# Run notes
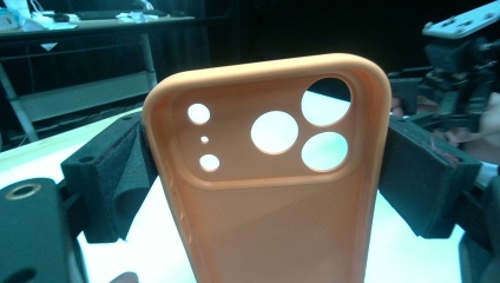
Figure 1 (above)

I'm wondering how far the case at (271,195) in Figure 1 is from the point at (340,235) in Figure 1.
3.3 centimetres
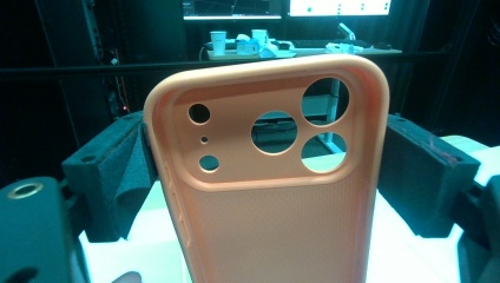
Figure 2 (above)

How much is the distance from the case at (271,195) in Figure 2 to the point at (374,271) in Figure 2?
25.8 centimetres
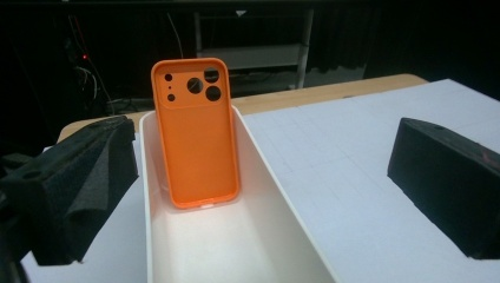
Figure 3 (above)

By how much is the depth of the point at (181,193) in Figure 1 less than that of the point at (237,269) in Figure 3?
13.5 centimetres
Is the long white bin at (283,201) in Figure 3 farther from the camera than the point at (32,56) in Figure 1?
no
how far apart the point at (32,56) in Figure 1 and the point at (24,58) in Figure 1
3.6 centimetres
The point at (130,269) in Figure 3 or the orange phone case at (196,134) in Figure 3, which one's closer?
the point at (130,269) in Figure 3
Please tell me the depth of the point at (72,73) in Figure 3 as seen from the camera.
128.8 centimetres
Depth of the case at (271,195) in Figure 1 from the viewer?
9.6 centimetres
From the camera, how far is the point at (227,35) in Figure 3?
171.2 centimetres
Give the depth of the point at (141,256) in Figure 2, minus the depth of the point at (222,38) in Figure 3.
-141.1 centimetres
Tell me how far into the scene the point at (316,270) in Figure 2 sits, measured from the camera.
11.2 centimetres
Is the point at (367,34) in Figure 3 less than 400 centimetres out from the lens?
yes
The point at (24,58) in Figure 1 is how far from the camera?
134.5 centimetres
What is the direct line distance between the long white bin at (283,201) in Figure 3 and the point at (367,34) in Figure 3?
259.3 centimetres
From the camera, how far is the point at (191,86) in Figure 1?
7.9 centimetres
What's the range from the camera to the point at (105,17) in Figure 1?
124.4 centimetres
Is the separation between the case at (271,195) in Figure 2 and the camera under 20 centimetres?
yes
